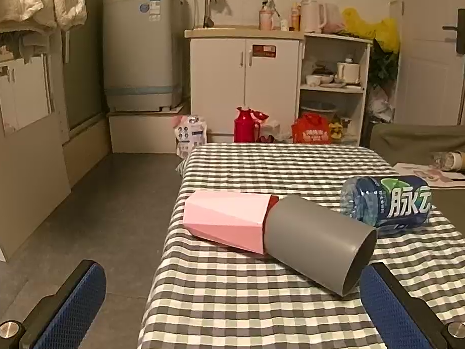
To reach the grey cup, does the blue-labelled plastic bottle need to go left or right, judging by the image?
1) right 2) left
2)
Taking the grey cup as reference, does the pink faceted box at (225,218) lie to the right or left of it in the picture?
1) right 2) left
2)
Is the pink faceted box at (225,218) less broad than 30 mm?
1) Yes 2) No
2)
